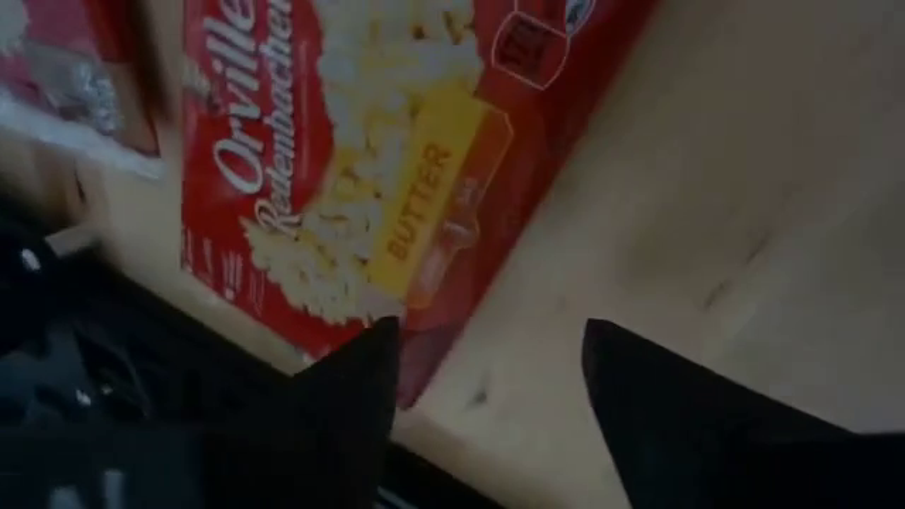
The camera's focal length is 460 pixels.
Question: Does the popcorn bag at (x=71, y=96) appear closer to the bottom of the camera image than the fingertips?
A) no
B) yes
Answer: A

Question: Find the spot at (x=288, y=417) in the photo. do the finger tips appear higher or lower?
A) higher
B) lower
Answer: A

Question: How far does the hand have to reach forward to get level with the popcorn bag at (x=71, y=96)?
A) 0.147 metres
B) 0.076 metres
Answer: B

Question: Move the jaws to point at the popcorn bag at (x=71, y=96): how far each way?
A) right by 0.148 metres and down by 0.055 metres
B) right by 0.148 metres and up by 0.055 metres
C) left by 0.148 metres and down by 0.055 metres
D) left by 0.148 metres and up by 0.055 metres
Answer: D

